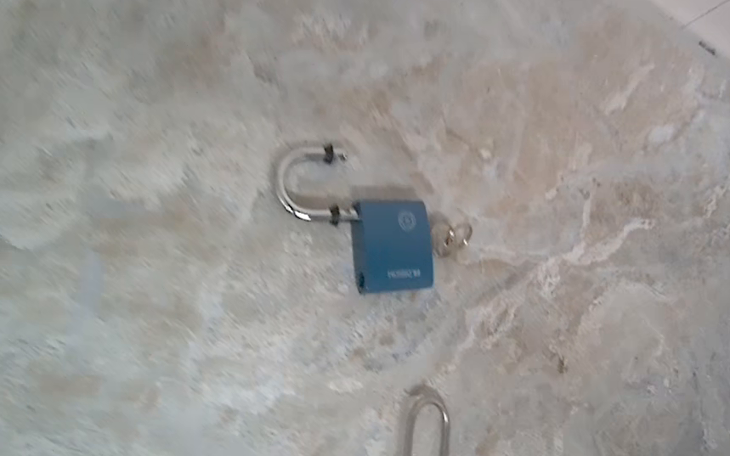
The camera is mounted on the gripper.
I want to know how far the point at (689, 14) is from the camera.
Depth: 46.7 cm.
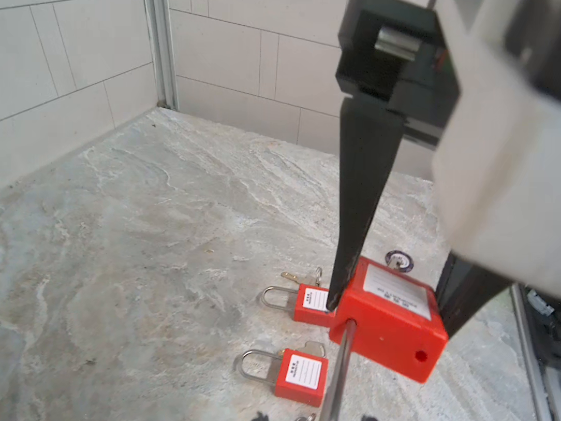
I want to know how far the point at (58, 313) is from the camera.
Depth: 38.5 cm.
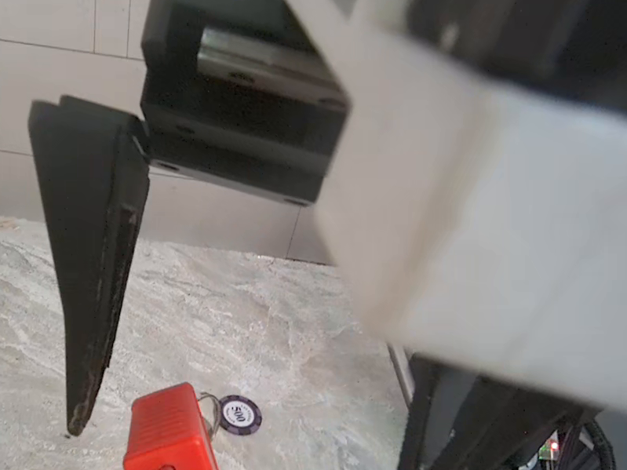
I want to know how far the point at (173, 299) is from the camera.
Depth: 53.9 cm.
